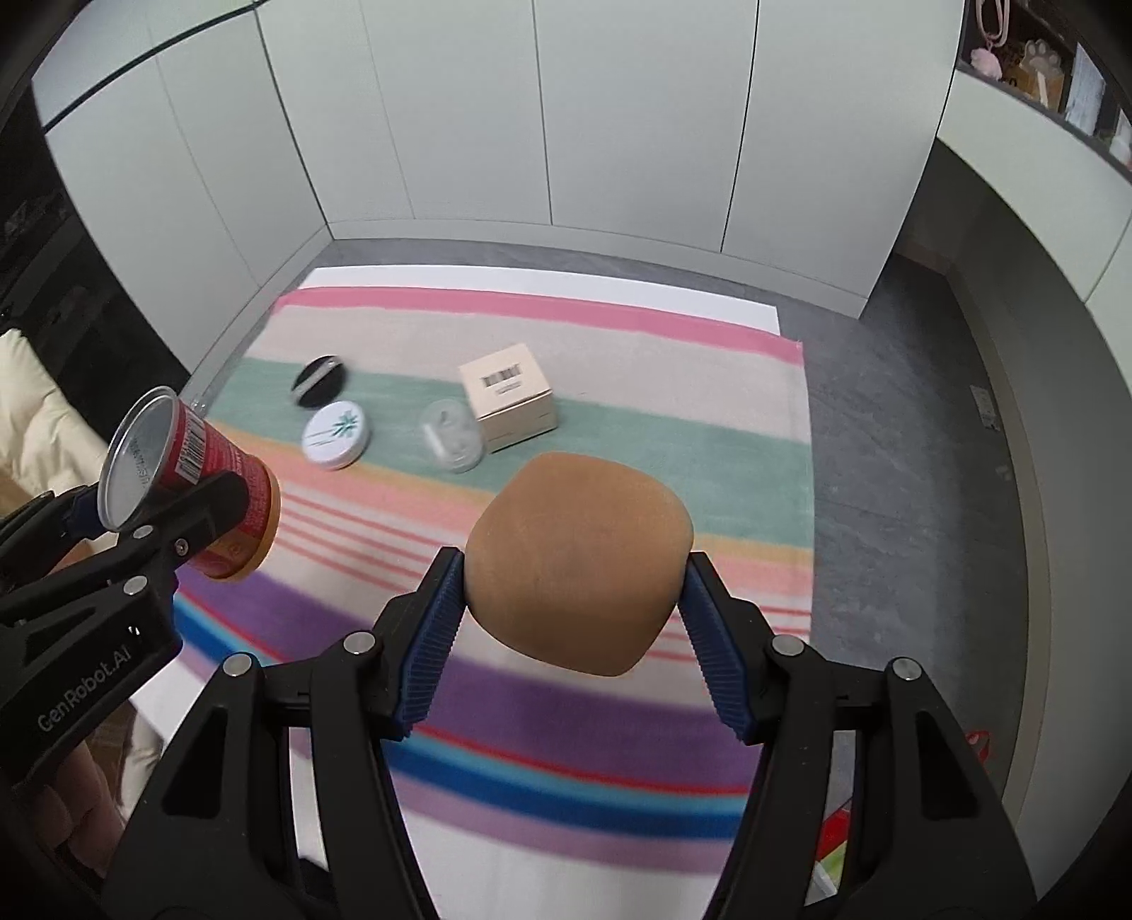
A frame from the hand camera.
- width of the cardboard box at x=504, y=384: 5.1 cm
